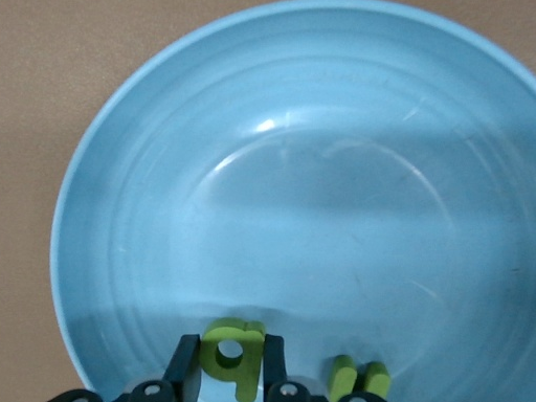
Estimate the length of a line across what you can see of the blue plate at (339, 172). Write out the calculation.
Actual size ≈ 14.6 cm
Edges: (305, 375), (372, 0)
Apparent size = √((372 - 305)² + (375 - 0)²) = 381 px
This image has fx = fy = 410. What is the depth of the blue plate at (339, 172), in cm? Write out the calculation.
Distance from the camera = focal length · actual size / apparent size = 410 · 14.6 / 381 = 15.7 cm
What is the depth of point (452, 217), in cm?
15.7
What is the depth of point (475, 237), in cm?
15.7
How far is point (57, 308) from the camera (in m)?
0.155
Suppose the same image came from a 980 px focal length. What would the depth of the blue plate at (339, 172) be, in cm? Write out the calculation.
Distance from the camera = focal length · actual size / apparent size = 980 · 14.6 / 381 = 37.6 cm
